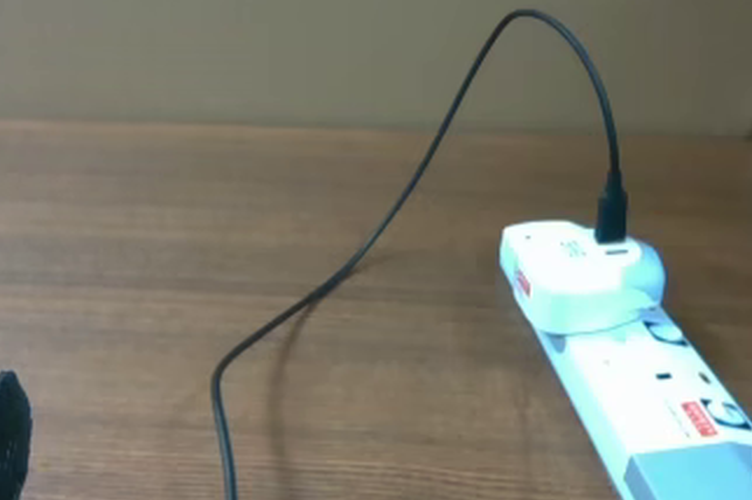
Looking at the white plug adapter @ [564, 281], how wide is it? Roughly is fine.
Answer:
From the image, the width of the white plug adapter @ [564, 281] is estimated at 5 centimetres.
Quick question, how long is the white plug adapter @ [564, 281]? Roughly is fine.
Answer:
The estimate for the length of the white plug adapter @ [564, 281] is 8 centimetres.
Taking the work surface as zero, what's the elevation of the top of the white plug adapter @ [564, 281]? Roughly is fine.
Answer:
Measured up from the work surface, the highest point of the white plug adapter @ [564, 281] is at 6 centimetres.
